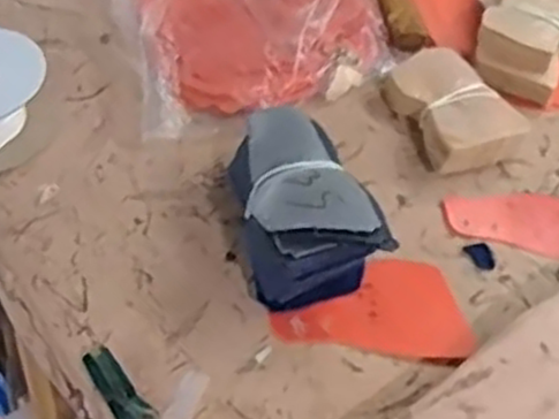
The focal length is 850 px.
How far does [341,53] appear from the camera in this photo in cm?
61.4

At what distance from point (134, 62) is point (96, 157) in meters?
0.084

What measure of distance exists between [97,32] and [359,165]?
0.234 meters

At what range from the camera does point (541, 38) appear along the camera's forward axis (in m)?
0.619

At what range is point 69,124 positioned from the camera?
576 millimetres

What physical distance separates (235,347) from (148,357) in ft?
0.159

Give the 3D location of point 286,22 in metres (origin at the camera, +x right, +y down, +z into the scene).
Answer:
(0.004, -0.142, 0.630)

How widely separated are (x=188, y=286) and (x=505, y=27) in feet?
1.004

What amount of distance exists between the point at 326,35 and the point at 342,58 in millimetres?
25

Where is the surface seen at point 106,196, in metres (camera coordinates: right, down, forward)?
(-0.112, -0.009, 0.541)

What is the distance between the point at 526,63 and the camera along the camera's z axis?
61.7cm

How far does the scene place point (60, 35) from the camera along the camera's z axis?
637mm

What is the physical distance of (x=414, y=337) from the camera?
49.3cm

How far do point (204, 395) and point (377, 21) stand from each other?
325 millimetres

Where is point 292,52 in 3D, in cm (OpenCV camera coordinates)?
(0.8, -11.3, 59.8)

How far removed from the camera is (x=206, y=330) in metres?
0.484

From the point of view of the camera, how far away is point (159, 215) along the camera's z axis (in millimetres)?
534

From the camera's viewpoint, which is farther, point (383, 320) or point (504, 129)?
point (504, 129)

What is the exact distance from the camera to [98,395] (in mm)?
456
